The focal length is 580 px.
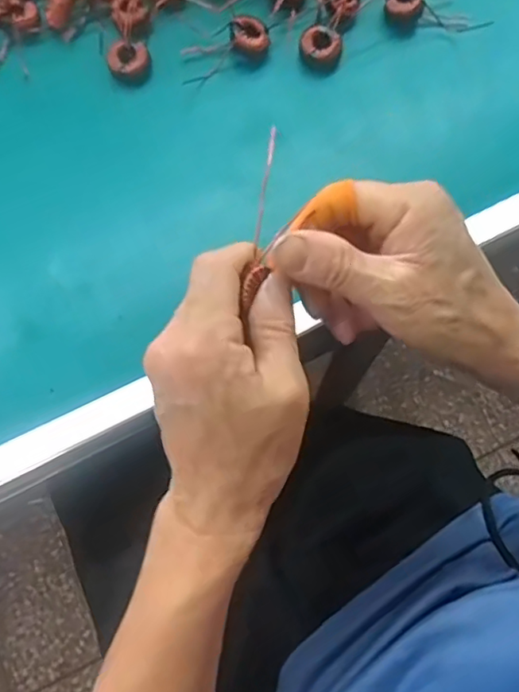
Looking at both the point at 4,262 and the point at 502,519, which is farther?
the point at 502,519

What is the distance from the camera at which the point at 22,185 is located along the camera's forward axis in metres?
0.361

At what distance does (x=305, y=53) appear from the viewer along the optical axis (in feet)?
1.230

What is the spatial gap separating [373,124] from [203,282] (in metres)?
0.199

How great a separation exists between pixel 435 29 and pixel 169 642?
0.402 m

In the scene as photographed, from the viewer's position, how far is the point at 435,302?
0.252 metres

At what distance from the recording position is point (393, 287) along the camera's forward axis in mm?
251

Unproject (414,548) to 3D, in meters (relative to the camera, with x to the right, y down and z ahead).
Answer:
(0.106, 0.138, 0.391)

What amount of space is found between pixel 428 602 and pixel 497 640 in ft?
0.222

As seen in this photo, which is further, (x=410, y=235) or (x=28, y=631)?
(x=28, y=631)

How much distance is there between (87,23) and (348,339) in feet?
0.929

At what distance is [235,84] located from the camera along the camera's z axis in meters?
0.379

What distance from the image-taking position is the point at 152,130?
377mm

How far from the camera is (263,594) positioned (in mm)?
384

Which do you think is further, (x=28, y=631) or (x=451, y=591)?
(x=28, y=631)

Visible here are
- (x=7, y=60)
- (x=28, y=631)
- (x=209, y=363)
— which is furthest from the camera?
(x=28, y=631)

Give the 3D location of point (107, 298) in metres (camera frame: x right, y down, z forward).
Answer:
(-0.089, -0.028, 0.342)

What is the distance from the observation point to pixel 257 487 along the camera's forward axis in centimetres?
25.3

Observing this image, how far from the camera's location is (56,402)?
33.1cm

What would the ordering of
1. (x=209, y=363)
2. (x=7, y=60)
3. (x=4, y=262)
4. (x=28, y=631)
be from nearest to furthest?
(x=209, y=363)
(x=4, y=262)
(x=7, y=60)
(x=28, y=631)

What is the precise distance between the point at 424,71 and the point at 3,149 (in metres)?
0.277

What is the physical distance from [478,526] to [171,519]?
0.785ft

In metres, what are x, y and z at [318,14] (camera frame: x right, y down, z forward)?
(0.039, -0.220, 0.386)
